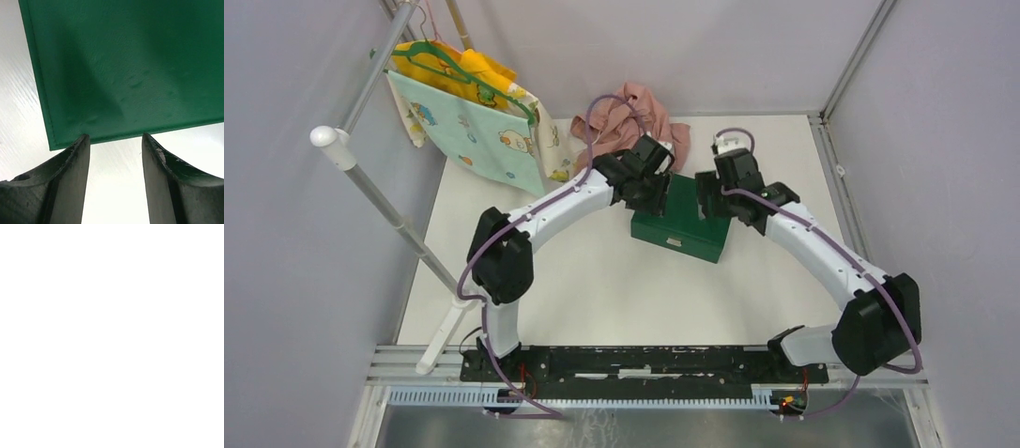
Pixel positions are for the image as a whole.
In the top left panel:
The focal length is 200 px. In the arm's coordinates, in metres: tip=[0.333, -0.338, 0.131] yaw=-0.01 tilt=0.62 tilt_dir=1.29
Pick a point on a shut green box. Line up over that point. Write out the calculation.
Shut green box: pixel (151, 61)
Spot straight below the gripper: (109, 125)
Gap right in the picture ≈ 0.035 m
Gap up in the picture ≈ 0.053 m
Picture right, in the arm's axes = (cos(yaw), sin(yaw)) = (cos(-0.01), sin(-0.01)) = (1.000, -0.010)
Picture up, in the arm's axes = (-sin(yaw), cos(yaw)) = (0.010, 1.000)
Move = gap right × picture right + gap up × picture up = 0.035 × (1.000, -0.010) + 0.053 × (0.010, 1.000) = (0.036, 0.053) m
New position = tip + move = (0.333, -0.338) + (0.036, 0.053) = (0.369, -0.285) m
Length of the move = √(0.036² + 0.053²) = 0.064 m
Lined up to begin with (within 0.02 m)? 0.064 ≥ 0.02, so no
